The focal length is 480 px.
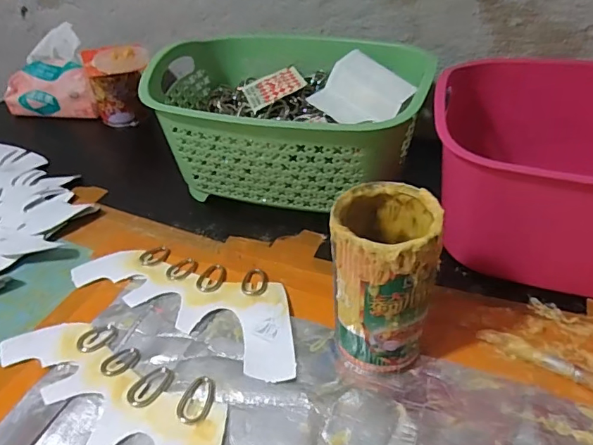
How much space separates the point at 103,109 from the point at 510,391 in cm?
55.3

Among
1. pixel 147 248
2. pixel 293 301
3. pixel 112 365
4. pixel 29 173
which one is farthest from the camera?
pixel 29 173

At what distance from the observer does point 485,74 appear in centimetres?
44.0

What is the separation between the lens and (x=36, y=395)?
1.072ft

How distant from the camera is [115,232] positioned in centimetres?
46.4

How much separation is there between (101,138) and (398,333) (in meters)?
0.52

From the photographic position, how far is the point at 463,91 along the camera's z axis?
45.2 cm

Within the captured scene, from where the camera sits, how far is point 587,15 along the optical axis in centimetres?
45.1

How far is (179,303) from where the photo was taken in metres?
0.39

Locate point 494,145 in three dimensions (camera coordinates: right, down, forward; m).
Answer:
(0.201, -0.078, 0.483)

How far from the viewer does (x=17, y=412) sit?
0.32 m

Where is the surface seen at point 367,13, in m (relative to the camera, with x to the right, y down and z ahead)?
(0.079, -0.233, 0.530)

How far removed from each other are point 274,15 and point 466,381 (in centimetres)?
46.6

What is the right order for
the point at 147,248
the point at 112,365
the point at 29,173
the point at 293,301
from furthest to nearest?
1. the point at 29,173
2. the point at 147,248
3. the point at 293,301
4. the point at 112,365

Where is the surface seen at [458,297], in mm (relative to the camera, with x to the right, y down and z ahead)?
(129, 60, 379)

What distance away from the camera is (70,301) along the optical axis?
0.39m

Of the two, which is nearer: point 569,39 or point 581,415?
point 581,415

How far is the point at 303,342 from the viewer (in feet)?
1.15

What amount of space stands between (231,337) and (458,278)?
0.19m

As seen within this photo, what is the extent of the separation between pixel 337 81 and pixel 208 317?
0.869 ft

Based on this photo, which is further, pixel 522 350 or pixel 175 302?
pixel 175 302

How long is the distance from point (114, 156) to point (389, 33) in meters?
0.38

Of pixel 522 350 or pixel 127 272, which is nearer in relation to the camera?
pixel 522 350
